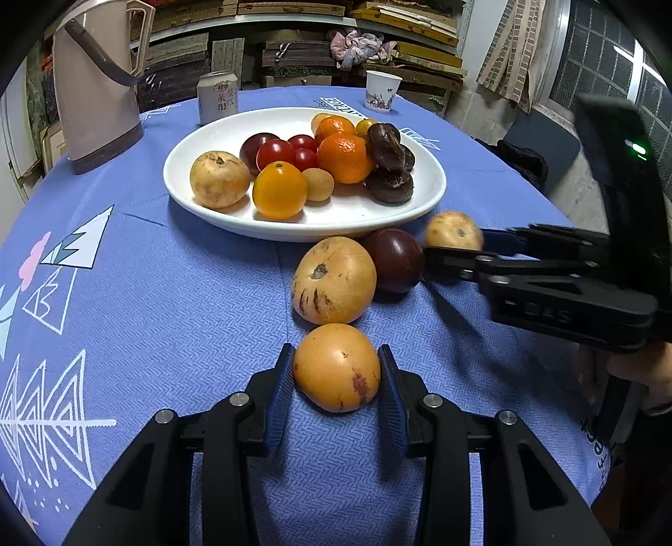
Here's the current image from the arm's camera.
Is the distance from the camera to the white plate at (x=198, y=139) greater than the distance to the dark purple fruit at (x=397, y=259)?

yes

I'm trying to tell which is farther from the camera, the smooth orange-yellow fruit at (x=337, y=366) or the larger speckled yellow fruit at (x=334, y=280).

the larger speckled yellow fruit

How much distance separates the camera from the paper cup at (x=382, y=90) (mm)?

roughly 390 mm

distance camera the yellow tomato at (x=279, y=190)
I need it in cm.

roughly 15.1 cm

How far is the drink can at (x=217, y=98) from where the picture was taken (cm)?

roughly 27.3 cm

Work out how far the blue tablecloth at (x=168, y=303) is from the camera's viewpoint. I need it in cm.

roughly 13.4 cm

